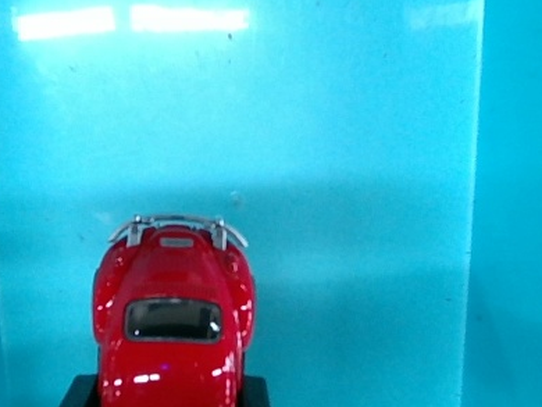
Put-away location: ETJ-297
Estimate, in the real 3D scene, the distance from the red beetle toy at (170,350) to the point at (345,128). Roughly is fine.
0.15 m.

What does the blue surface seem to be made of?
Smooth, glossy plastic

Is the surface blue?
Yes, the surface is bright blue.

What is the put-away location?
The put-away location is ETJ-297.

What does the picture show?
A shiny red toy car sits at the bottom edge of the view, between dark gripper tips, over a smooth bright blue surface.

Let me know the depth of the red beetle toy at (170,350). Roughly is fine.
0.13 m.

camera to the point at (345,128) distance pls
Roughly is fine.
0.24 m.

